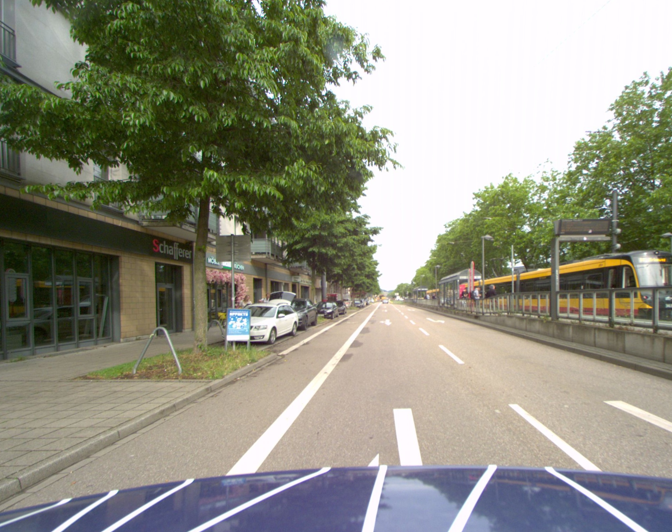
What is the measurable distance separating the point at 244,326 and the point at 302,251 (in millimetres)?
15793

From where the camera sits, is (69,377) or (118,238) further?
(118,238)

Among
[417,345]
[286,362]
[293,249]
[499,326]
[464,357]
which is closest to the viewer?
[464,357]

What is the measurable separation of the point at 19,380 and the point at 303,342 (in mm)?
7739

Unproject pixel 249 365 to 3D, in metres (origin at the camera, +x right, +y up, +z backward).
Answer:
(-2.06, -2.46, -8.11)

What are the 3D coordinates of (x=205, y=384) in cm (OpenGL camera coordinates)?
(-249, -234, -654)

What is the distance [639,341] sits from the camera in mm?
5632

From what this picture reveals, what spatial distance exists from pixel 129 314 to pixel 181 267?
3.51 metres

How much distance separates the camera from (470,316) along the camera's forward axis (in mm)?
18792

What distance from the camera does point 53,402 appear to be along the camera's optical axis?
5.79 m

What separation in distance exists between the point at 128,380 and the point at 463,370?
6964mm

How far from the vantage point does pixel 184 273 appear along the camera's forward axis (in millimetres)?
15700

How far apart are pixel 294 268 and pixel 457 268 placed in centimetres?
4434

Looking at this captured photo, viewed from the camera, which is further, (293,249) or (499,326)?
(293,249)

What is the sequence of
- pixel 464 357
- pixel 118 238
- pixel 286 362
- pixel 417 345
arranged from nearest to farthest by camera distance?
pixel 464 357 < pixel 286 362 < pixel 417 345 < pixel 118 238

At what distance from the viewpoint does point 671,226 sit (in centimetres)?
2265

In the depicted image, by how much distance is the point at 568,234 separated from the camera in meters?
9.25

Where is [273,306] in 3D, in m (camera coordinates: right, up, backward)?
(-2.71, -1.91, -15.33)

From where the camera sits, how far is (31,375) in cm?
780

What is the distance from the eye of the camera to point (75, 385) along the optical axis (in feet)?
22.7

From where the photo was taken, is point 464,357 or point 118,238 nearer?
point 464,357

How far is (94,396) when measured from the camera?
6101mm

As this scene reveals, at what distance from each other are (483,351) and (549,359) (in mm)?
1915
